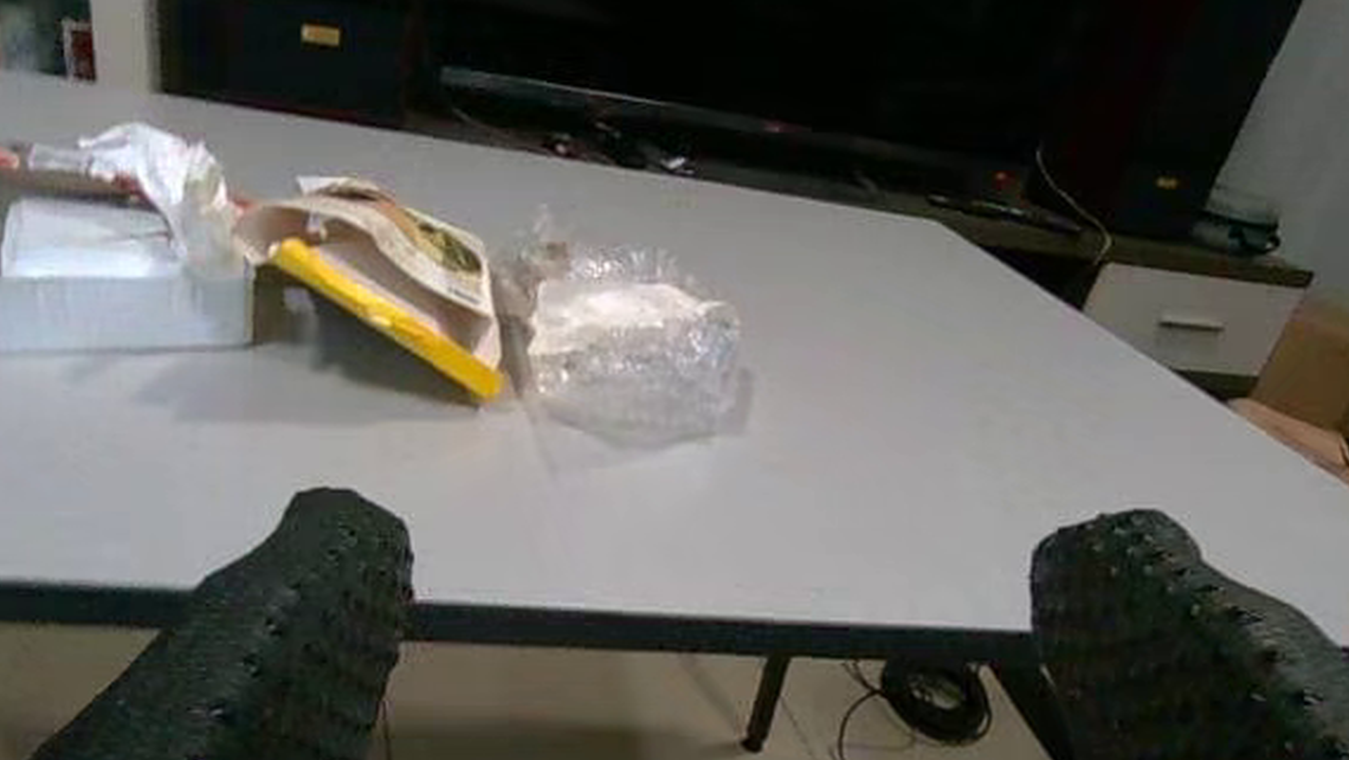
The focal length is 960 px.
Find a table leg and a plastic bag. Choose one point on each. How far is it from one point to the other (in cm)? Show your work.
Table leg: pixel (772, 675), depth ~ 125.3 cm
Plastic bag: pixel (630, 353), depth ~ 44.0 cm
Difference across the image ~ 36.3 cm
Depth difference = 125.3 - 44.0 = 81.3 cm
Straight-line distance = sqrt(difference across the image**2 + depth difference**2) = sqrt(36.3**2 + 81.3**2) = 89.0 cm
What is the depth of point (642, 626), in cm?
32.0
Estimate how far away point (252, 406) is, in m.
0.387
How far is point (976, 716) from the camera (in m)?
1.360
